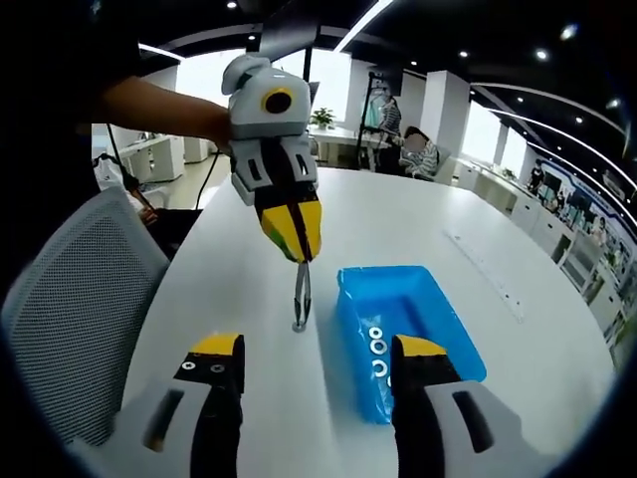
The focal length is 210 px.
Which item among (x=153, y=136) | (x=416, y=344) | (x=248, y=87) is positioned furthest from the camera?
(x=153, y=136)

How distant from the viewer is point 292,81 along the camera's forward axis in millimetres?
139

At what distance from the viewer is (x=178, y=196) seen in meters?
2.153

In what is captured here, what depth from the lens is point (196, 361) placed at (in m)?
0.069

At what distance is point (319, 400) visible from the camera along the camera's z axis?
0.155m

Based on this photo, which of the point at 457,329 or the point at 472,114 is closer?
the point at 457,329

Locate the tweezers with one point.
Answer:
(301, 291)

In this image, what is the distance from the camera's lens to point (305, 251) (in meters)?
0.166

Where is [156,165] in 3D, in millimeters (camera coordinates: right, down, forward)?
(-2611, -1239, 2453)

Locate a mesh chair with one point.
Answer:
(70, 300)

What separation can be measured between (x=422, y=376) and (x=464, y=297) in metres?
0.298

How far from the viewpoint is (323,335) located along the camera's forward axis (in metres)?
0.219

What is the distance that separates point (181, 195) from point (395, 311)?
2.744 meters

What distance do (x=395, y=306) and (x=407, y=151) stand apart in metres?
2.321

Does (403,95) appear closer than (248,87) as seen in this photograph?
No

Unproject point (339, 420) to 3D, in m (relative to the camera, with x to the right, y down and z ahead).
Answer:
(0.018, 0.160, 0.138)

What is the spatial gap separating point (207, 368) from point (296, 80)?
208mm

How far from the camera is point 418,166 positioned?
202.3cm

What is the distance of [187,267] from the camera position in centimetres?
27.4
